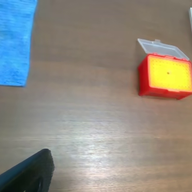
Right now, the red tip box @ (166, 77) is 32.7 centimetres from the gripper tips.
